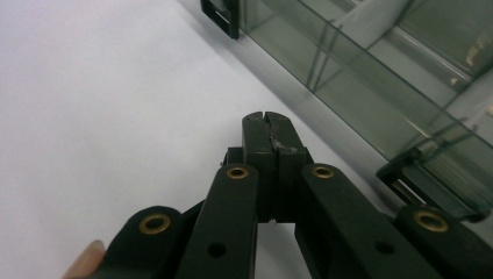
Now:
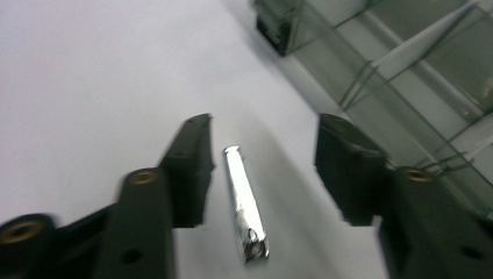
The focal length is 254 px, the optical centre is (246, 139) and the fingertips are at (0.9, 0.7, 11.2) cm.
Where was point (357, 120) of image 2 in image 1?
[329, 102]
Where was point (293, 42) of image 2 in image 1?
[245, 20]
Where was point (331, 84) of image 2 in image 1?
[293, 61]
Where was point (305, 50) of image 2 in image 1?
[261, 28]
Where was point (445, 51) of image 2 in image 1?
[421, 16]
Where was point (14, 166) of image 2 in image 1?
out of view
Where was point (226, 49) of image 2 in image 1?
[171, 37]
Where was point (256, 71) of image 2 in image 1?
[207, 58]
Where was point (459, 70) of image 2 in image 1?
[439, 33]
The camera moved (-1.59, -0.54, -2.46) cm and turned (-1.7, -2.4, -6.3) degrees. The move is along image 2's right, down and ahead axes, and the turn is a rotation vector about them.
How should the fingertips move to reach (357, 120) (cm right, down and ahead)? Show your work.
In image 1: (329, 102)
Lens distortion: small
Corrected for the turn = (329, 102) rotated by (1.7, 2.4, 6.3) degrees = (345, 104)
Disparity in y = 104 - 120 = -16 px
Pixels from centre = 104 - 139 = -35 px
Depth = (focal length × move down - pixels from centre × move ahead) / disparity = (254 × (-0.54) - (-35) × (-2.46)) / (-16) = (-137.16 - 86.1) / (-16) = -223.26 / (-16) = 14.0 cm
Right of the camera = (x - centre x) × depth / focal length = (357 - 246) × 14.0 / 254 = 6.1 cm
Down from the camera = (y - centre y) × depth / focal length = (120 - 139) × 14.0 / 254 = -1.0 cm
Offset = (right, down, depth) - fingertips = (6.1, -1.0, 14.0) - (0.9, 0.7, 11.2) = (5.2, -1.7, 2.8) cm
Between the fingers? no
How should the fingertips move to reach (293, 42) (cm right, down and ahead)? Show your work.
In image 1: (245, 20)
Lens distortion: small
Corrected for the turn = (245, 20) rotated by (1.7, 2.4, 6.3) degrees = (269, 12)
Disparity in y = 12 - 42 = -30 px
Pixels from centre = 12 - 139 = -127 px
Depth = (focal length × move down - pixels from centre × move ahead) / disparity = (254 × (-0.54) - (-127) × (-2.46)) / (-30) = (-137.16 - 312.42) / (-30) = -449.58 / (-30) = 15.0 cm
Right of the camera = (x - centre x) × depth / focal length = (293 - 246) × 15.0 / 254 = 2.8 cm
Down from the camera = (y - centre y) × depth / focal length = (42 - 139) × 15.0 / 254 = -5.7 cm
Offset = (right, down, depth) - fingertips = (2.8, -5.7, 15.0) - (0.9, 0.7, 11.2) = (1.9, -6.4, 3.8) cm
Between the fingers? no
